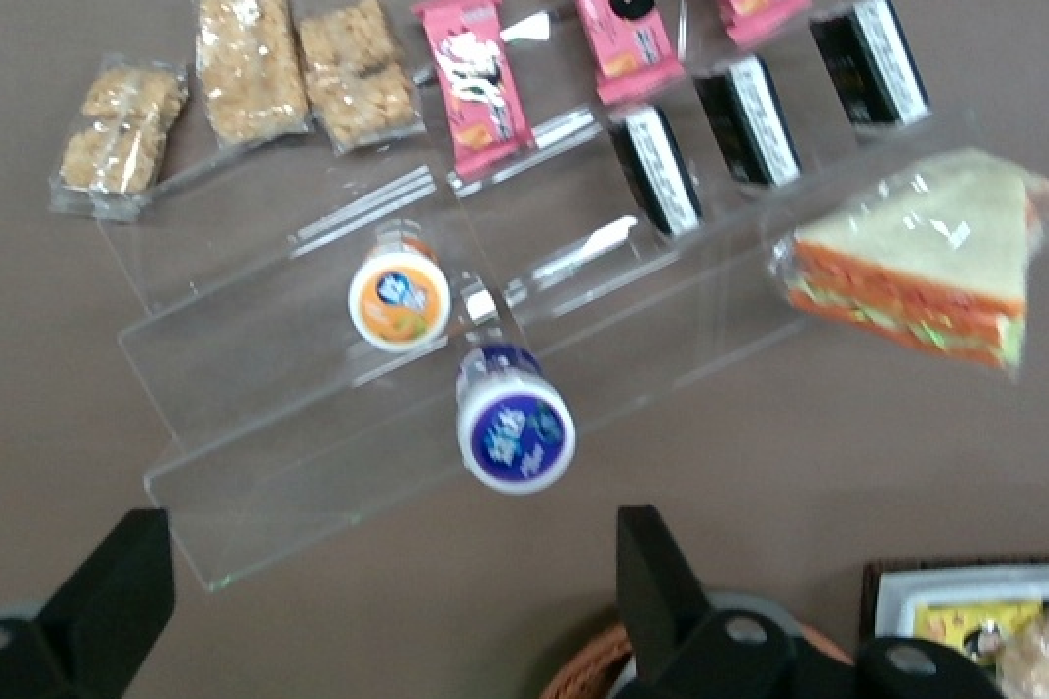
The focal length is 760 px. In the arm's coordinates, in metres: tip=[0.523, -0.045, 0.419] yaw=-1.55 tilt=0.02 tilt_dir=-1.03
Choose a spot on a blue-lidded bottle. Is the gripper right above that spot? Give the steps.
Blue-lidded bottle: at (512, 421)
Going straight down, the gripper lands at: (423, 297)
Error right in the picture ≈ 0.041 m
Error up in the picture ≈ -0.050 m
Picture right, in the arm's axes = (cos(yaw), sin(yaw)) = (cos(-1.55), sin(-1.55)) = (0.021, -1.000)
Picture up, in the arm's axes = (-sin(yaw), cos(yaw)) = (1.000, 0.021)
Move = error right * picture right + error up * picture up = 0.041 * (0.021, -1.000) + (-0.050) * (1.000, 0.021) = (-0.049, -0.042) m
Target = tip + move = (0.523, -0.045) + (-0.049, -0.042) = (0.474, -0.087) m
Length of the move = sqrt((-0.049)^2 + (-0.042)^2) = 0.065 m
Lined up (within 0.02 m)? 0.065 >= 0.02, so no
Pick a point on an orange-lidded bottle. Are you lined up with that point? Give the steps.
Orange-lidded bottle: at (396, 301)
Going straight down, the gripper lands at: (423, 297)
Error right in the picture ≈ -0.015 m
Error up in the picture ≈ -0.001 m
Picture right, in the arm's axes = (cos(yaw), sin(yaw)) = (cos(-1.55), sin(-1.55)) = (0.021, -1.000)
Picture up, in the arm's axes = (-sin(yaw), cos(yaw)) = (1.000, 0.021)
Move = error right * picture right + error up * picture up = -0.015 * (0.021, -1.000) + (-0.001) * (1.000, 0.021) = (-0.001, 0.015) m
Target = tip + move = (0.523, -0.045) + (-0.001, 0.015) = (0.522, -0.030) m
Length of the move = sqrt((-0.001)^2 + 0.015^2) = 0.015 m
Lined up (within 0.02 m)? 0.015 < 0.02, so yes
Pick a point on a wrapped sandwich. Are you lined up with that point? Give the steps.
Wrapped sandwich: at (917, 265)
Going straight down, the gripper lands at: (423, 297)
Error right in the picture ≈ 0.237 m
Error up in the picture ≈ 0.019 m
Picture right, in the arm's axes = (cos(yaw), sin(yaw)) = (cos(-1.55), sin(-1.55)) = (0.021, -1.000)
Picture up, in the arm's axes = (-sin(yaw), cos(yaw)) = (1.000, 0.021)
Move = error right * picture right + error up * picture up = 0.237 * (0.021, -1.000) + 0.019 * (1.000, 0.021) = (0.024, -0.237) m
Target = tip + move = (0.523, -0.045) + (0.024, -0.237) = (0.547, -0.282) m
Length of the move = sqrt(0.024^2 + (-0.237)^2) = 0.238 m
Lined up (within 0.02 m)? 0.238 >= 0.02, so no
